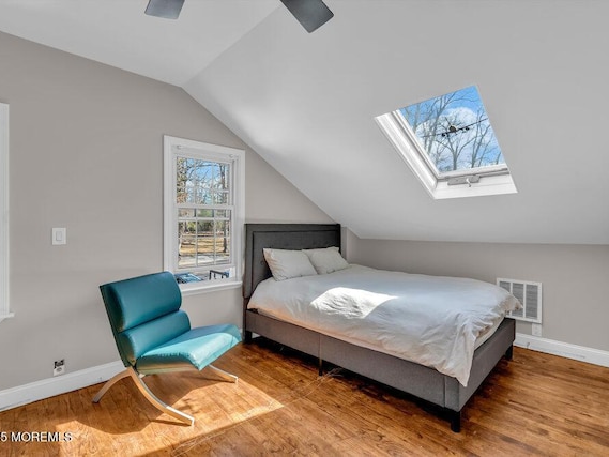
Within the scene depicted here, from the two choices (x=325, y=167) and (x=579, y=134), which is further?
(x=325, y=167)

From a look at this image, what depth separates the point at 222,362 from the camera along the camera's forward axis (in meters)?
3.00

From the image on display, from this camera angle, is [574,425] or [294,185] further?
[294,185]

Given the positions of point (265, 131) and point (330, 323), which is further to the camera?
point (265, 131)

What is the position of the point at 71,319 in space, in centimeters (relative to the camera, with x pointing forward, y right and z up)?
(250, -176, -69)

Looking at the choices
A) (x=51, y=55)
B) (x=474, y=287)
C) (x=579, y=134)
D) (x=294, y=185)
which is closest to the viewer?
(x=579, y=134)

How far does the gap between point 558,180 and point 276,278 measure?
8.42 feet

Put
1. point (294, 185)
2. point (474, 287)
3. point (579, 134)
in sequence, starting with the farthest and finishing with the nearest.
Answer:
point (294, 185) > point (474, 287) > point (579, 134)

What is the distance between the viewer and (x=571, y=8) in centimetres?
148

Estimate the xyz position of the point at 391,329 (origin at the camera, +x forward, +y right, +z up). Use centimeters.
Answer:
(227, 61, -70)

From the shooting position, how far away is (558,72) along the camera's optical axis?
1.75m

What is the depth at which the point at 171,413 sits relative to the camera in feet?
6.90

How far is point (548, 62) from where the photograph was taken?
1.72m

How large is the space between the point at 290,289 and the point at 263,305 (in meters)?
0.36

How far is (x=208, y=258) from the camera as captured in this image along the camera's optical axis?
3357mm

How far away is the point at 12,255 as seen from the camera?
2249 mm

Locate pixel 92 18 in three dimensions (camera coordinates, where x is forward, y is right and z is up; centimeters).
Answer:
(211, -135, 134)

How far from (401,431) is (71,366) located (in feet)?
7.95

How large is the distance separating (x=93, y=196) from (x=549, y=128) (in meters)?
3.26

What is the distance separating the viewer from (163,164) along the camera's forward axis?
2.95m

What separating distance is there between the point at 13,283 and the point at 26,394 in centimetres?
78

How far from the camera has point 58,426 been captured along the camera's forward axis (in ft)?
6.74

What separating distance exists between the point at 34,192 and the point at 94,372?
1.44 m
